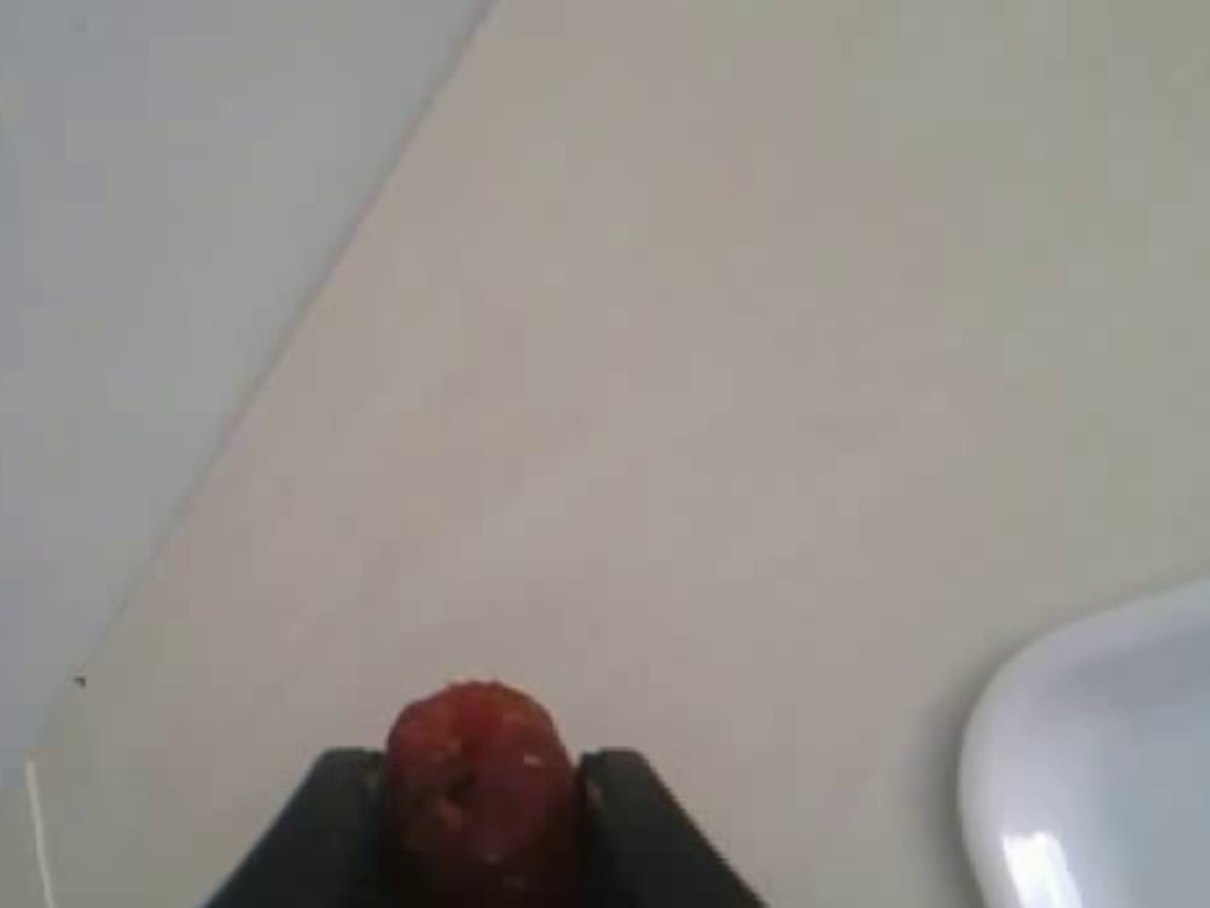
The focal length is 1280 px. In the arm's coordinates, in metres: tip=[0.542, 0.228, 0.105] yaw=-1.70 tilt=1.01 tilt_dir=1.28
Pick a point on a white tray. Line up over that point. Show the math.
White tray: pixel (1140, 747)
Where the gripper would land: (1182, 625)
Offset right in the picture ~ -0.004 m
Offset up in the picture ~ -0.021 m
Picture right, in the arm's axes = (cos(yaw), sin(yaw)) = (cos(-1.70), sin(-1.70)) = (-0.129, -0.992)
Picture up, in the arm's axes = (-sin(yaw), cos(yaw)) = (0.992, -0.129)
Move = offset right * picture right + offset up * picture up = -0.004 * (-0.129, -0.992) + (-0.021) * (0.992, -0.129) = (-0.020, 0.007) m
New position = tip + move = (0.542, 0.228) + (-0.020, 0.007) = (0.522, 0.235) m
Length of the move = sqrt((-0.020)**2 + 0.007**2) = 0.021 m
Lined up before moving (within 0.02 m)? 0.021 >= 0.02, so no
